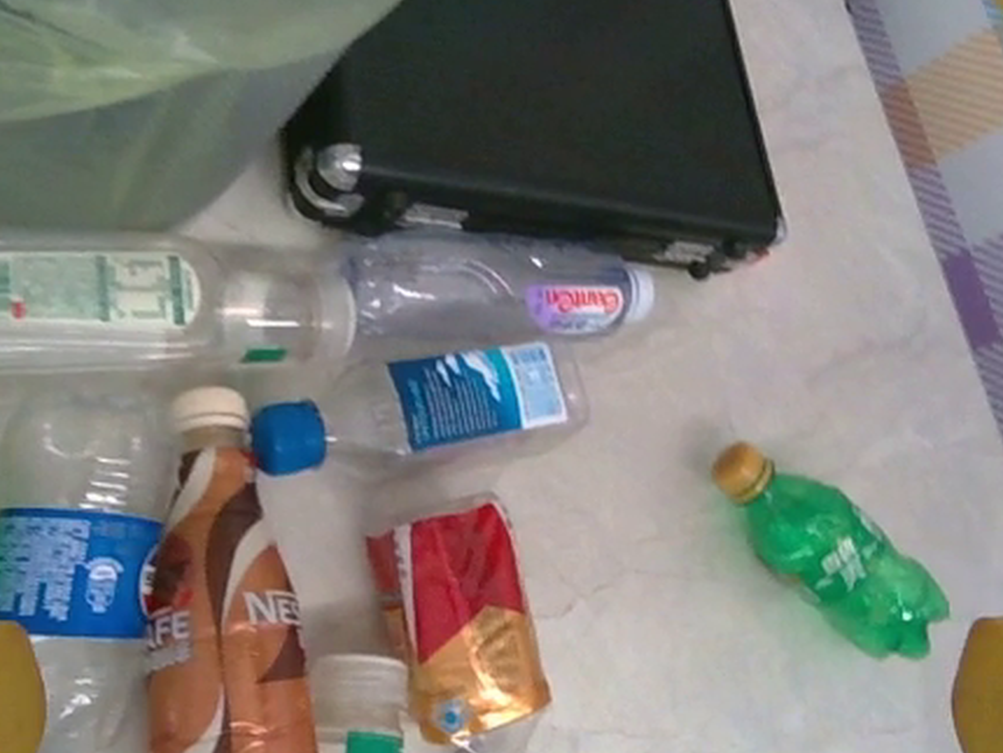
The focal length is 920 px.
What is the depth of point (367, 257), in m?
0.424
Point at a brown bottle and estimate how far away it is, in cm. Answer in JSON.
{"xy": [234, 747], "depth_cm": 31.0}
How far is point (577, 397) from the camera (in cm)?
45.3
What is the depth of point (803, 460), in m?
0.593
